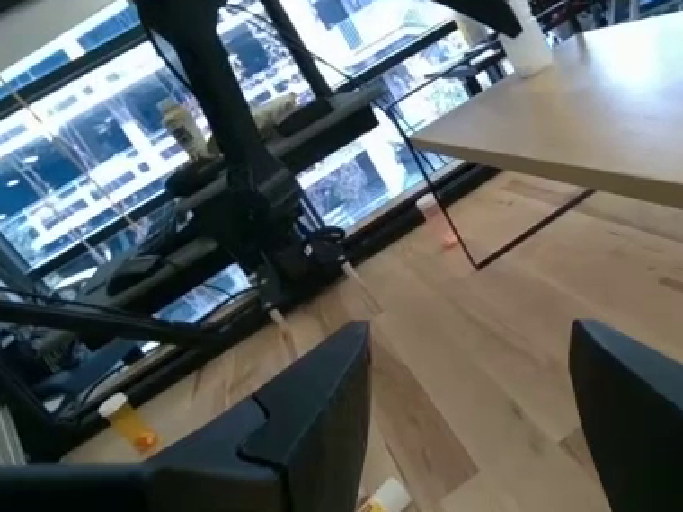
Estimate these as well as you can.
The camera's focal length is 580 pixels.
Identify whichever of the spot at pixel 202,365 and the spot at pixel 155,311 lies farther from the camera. The spot at pixel 155,311 lies farther out.
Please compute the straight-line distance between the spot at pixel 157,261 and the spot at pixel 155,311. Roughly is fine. About 4 in, straight-line.
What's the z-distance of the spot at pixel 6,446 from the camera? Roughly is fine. Estimated at 27 in.
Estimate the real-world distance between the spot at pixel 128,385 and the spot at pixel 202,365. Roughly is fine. Looks like 4 in.
